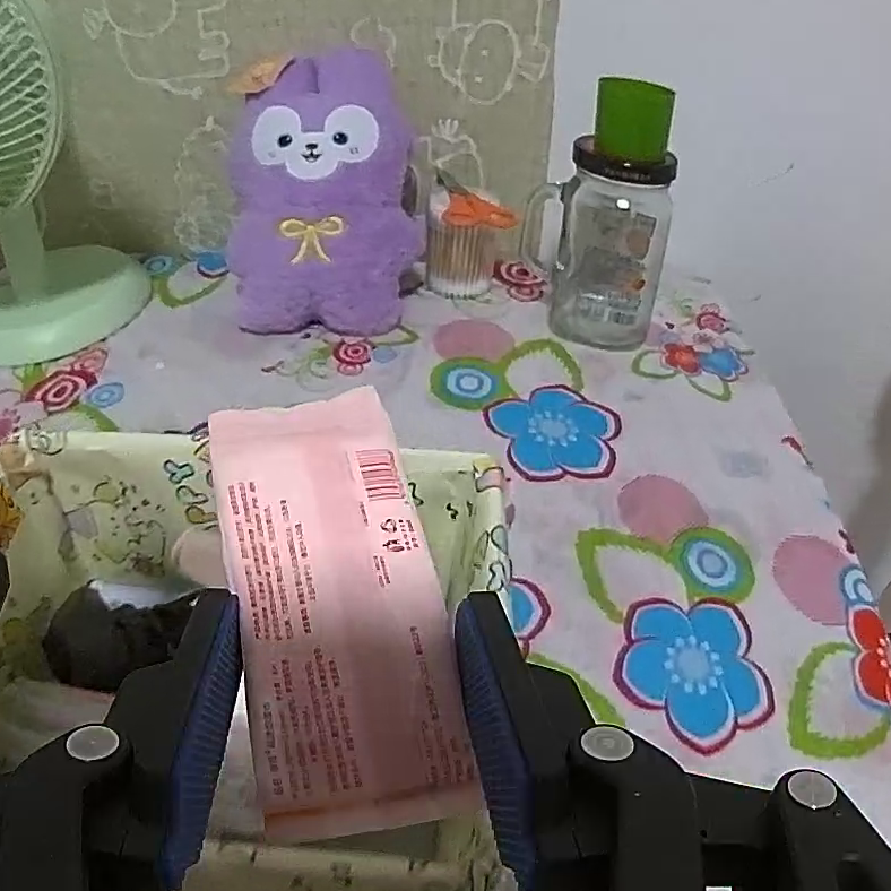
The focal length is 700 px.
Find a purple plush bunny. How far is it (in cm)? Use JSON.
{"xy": [326, 240], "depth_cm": 45.5}
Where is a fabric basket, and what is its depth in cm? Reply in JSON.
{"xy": [105, 500], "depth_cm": 27.2}
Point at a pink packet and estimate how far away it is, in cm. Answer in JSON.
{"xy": [356, 725], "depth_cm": 10.8}
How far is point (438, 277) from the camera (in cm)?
52.4
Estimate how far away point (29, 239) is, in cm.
48.7
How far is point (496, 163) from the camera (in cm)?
53.4
